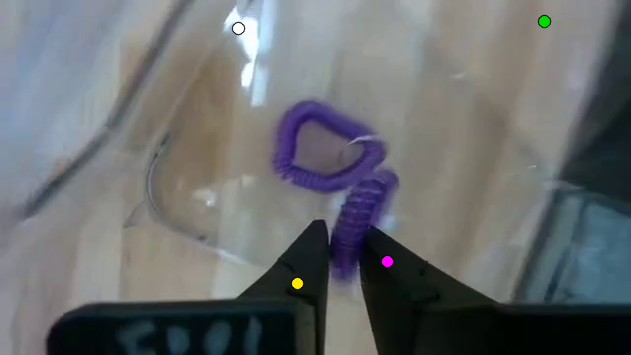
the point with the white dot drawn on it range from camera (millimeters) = 134
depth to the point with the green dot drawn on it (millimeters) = 194
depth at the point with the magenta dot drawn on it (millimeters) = 77
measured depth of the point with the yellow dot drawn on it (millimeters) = 65
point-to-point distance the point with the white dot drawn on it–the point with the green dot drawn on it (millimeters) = 186
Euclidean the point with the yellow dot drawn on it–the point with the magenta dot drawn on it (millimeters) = 24
